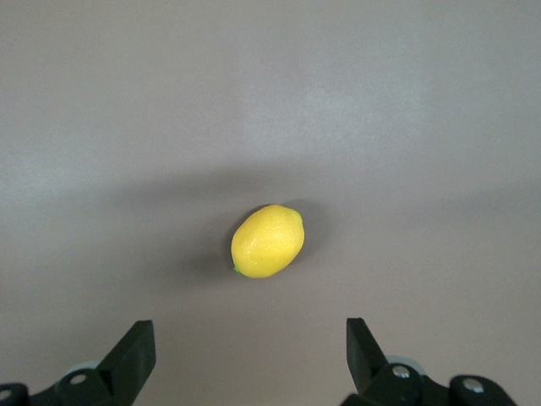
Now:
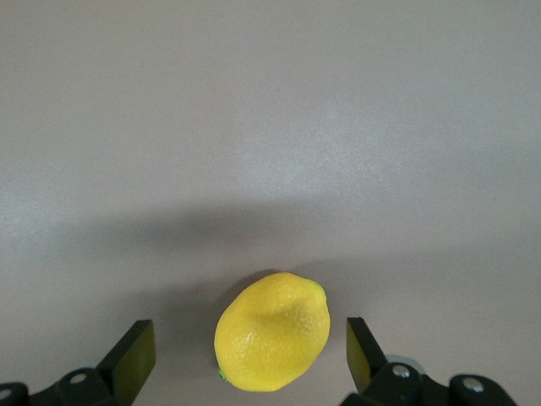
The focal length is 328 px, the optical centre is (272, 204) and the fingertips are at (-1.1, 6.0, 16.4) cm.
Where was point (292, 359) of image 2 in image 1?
[280, 255]
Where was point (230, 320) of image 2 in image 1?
[241, 233]
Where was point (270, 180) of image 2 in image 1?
[266, 144]
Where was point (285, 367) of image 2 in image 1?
[275, 259]
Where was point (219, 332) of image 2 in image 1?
[234, 241]
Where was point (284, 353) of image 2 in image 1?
[274, 251]
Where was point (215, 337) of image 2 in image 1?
[232, 243]
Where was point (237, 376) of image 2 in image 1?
[245, 266]
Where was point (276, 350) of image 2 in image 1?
[270, 249]
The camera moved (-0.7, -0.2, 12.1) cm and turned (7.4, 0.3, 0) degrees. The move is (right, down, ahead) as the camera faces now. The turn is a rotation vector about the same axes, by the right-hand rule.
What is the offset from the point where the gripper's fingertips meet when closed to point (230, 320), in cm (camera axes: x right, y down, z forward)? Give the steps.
Same point in image 1: (241, 233)
Lens distortion: small
Without the rotation = (241, 233) rotated by (-7.4, -0.3, 0) degrees = (239, 276)
Parallax in y = 276 - 320 = -44 px
Pixels from centre = 276 - 204 = 72 px
Depth = (focal length × move down - pixels from centre × move ahead) / parallax = (328 × (-0.2) - 72 × 12.1) / (-44) = (-65.6 - 871.2) / (-44) = -936.8 / (-44) = 21.3 cm
Right of the camera = (x - centre x) × depth / focal length = (230 - 272) × 21.3 / 328 = -2.7 cm
Down from the camera = (y - centre y) × depth / focal length = (320 - 204) × 21.3 / 328 = 7.5 cm
Offset = (right, down, depth) - fingertips = (-2.7, 7.5, 21.3) - (-1.1, 6.0, 16.4) = (-1.6, 1.5, 4.9) cm
If I closed now, would that point be between the fingertips? no
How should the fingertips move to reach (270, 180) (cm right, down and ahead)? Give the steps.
Same point in image 1: (266, 144)
Lens distortion: small
Without the rotation = (266, 144) rotated by (-7.4, -0.3, 0) degrees = (264, 187)
Parallax in y = 187 - 180 = 7 px, too small to triangulate
Depth ≈ 24.8 cm
Right of the camera = (x - centre x) × depth / focal length = (270 - 272) × 24.8 / 328 = -0.2 cm
Down from the camera = (y - centre y) × depth / focal length = (180 - 204) × 24.8 / 328 = -1.8 cm
Offset = (right, down, depth) - fingertips = (-0.2, -1.8, 24.8) - (-1.1, 6.0, 16.4) = (0.9, -7.8, 8.4) cm
If I closed now, would that point be between the fingertips? no
